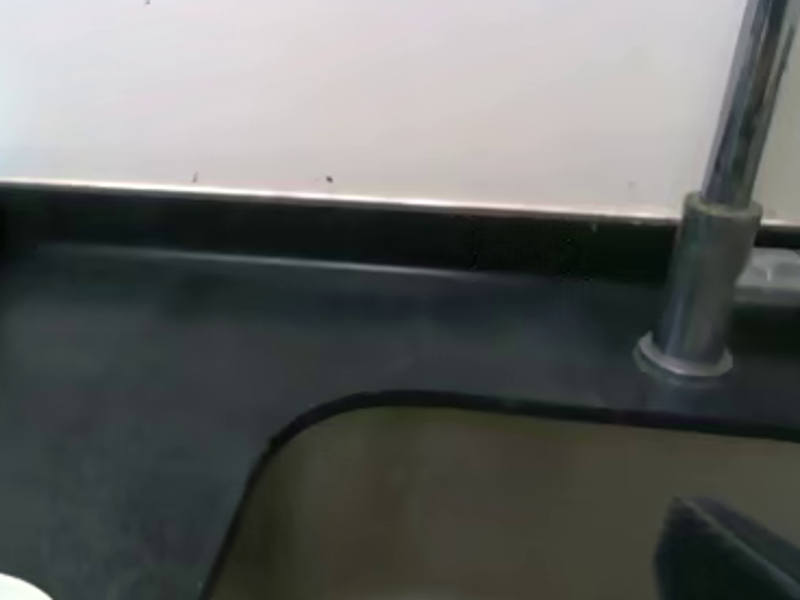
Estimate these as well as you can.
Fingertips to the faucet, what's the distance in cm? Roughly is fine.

34 centimetres

